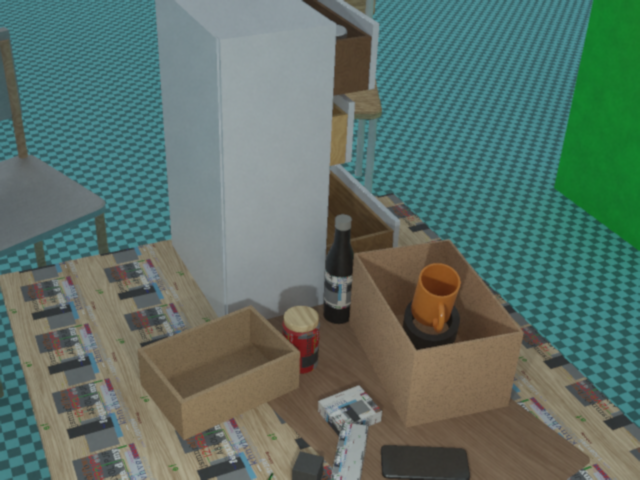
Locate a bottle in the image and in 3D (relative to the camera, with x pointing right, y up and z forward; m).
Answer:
[339, 274], at (0.038, -0.067, 1.679)

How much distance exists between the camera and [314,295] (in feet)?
5.832

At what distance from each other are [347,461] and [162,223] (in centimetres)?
192.8

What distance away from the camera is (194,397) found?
143.5 cm

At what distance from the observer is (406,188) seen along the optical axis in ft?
11.301

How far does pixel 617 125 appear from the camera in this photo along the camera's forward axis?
308.4 centimetres

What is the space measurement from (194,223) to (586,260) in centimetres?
176.7

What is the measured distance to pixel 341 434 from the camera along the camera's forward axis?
1433 mm

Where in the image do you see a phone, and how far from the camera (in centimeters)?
[424,463], 143.2 centimeters

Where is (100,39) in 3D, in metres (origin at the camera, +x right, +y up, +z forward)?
(-1.191, 1.088, 4.706)

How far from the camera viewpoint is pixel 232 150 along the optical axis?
1510 mm

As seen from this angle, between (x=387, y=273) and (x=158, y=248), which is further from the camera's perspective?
(x=158, y=248)

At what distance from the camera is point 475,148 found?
3.762 m

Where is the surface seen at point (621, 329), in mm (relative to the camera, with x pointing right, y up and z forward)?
(951, -282, 2734)

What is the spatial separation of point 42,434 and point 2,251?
33.25 inches

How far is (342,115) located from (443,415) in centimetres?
57.5

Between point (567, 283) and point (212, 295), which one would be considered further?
point (567, 283)

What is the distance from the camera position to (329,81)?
5.017 ft

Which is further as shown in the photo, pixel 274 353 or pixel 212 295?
pixel 212 295
